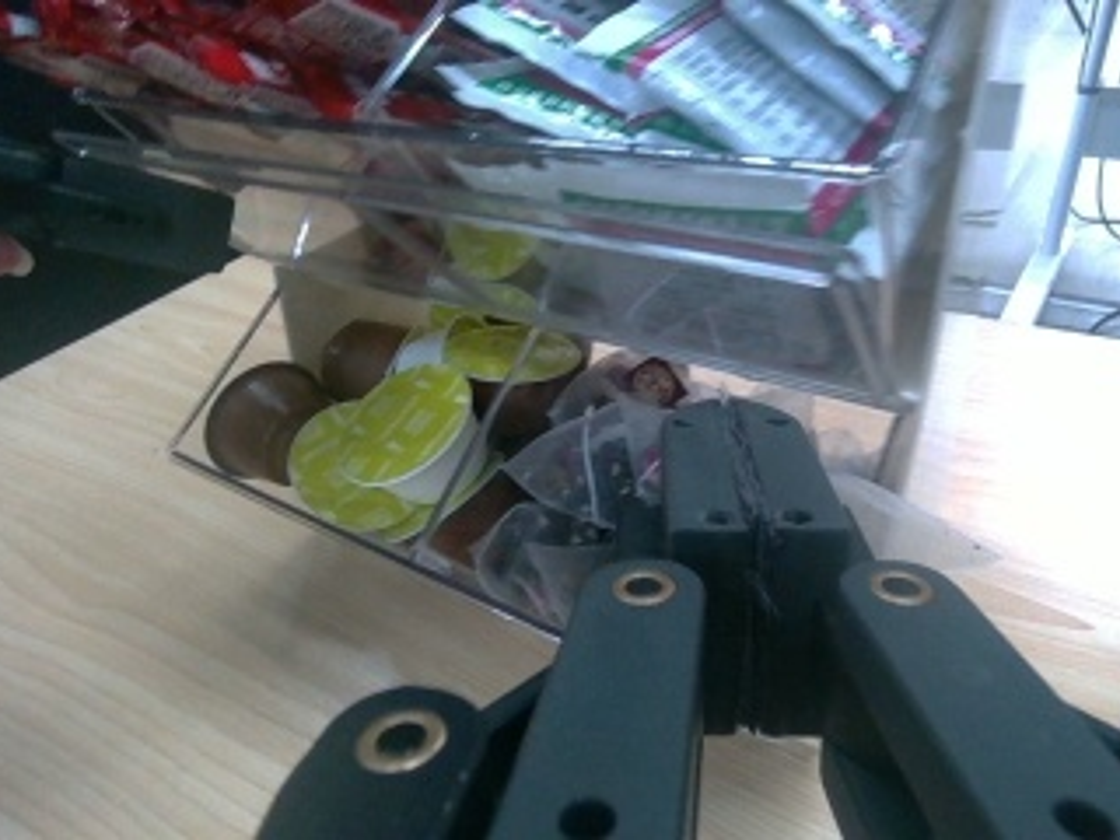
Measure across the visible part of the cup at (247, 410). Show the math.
Real size: about 3.6 cm
Edges: (218, 394), (294, 436)
Size in pixels = sqrt((294 - 218)^2 + (436 - 394)^2) = 87 px
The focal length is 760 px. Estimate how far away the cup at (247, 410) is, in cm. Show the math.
Distance from the camera = focal length * real size / size in pixels = 760 * 3.6 / 87 = 31.4 cm
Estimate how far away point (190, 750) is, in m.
0.278
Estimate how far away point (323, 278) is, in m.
0.323
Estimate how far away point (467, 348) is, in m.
0.297
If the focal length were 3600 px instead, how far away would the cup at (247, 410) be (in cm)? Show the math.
Distance from the camera = focal length * real size / size in pixels = 3600 * 3.6 / 87 = 149.0 cm
